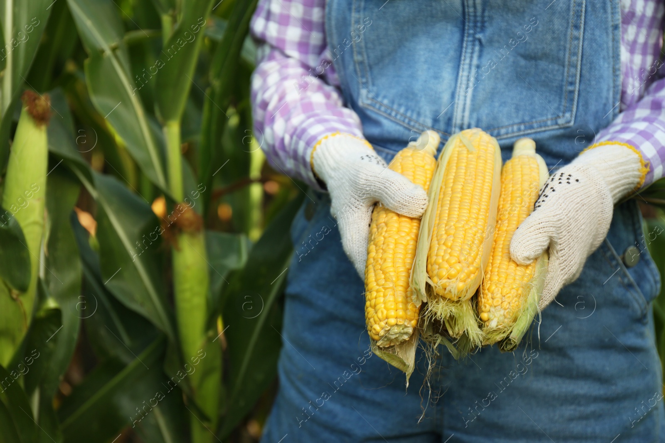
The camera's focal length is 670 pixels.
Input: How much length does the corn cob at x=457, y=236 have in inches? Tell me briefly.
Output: Looks like 7.4in.
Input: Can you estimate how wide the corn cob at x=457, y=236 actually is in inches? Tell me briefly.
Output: Somewhere near 2.4in.
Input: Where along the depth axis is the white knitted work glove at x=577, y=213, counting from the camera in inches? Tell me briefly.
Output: Close to 23.2in.
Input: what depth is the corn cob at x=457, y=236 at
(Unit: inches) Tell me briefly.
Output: Estimated at 22.7in.
